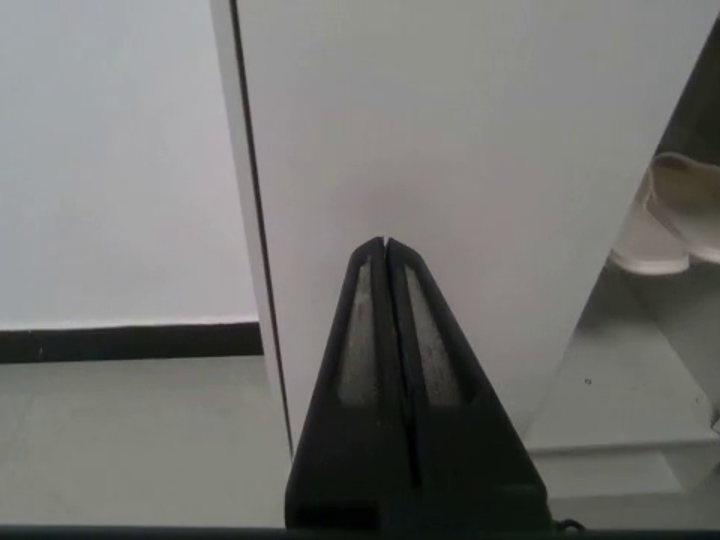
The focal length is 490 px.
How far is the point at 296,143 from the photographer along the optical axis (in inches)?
9.76

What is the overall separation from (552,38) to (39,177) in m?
0.532

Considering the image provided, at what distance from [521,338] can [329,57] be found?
0.244 metres

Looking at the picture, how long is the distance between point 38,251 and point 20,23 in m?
0.266

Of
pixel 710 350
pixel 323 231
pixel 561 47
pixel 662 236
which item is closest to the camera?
pixel 561 47

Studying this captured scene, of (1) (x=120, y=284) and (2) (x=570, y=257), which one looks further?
(1) (x=120, y=284)

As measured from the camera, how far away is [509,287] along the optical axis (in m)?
0.332

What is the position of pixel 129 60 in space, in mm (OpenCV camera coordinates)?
(-219, -199, 460)

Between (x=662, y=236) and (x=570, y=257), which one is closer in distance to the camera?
(x=570, y=257)

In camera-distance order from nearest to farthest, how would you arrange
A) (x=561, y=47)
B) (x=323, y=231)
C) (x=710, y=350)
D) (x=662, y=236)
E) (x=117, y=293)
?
1. (x=561, y=47)
2. (x=323, y=231)
3. (x=662, y=236)
4. (x=710, y=350)
5. (x=117, y=293)

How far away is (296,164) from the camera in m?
0.255

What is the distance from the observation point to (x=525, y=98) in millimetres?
248

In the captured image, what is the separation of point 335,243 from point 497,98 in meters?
0.117

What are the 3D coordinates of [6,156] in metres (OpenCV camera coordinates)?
(-0.376, -0.120, 0.508)

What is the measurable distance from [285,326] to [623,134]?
22.8 cm

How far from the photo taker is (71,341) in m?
0.669

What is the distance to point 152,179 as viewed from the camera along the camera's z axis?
1.765 ft

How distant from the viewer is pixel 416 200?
0.279 metres

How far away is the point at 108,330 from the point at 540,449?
56.4cm

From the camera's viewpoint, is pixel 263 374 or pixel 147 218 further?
pixel 263 374

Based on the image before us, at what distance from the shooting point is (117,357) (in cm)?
69.3

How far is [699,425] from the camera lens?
52.0cm

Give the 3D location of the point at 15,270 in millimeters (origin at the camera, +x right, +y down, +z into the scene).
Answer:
(-433, 1, 600)
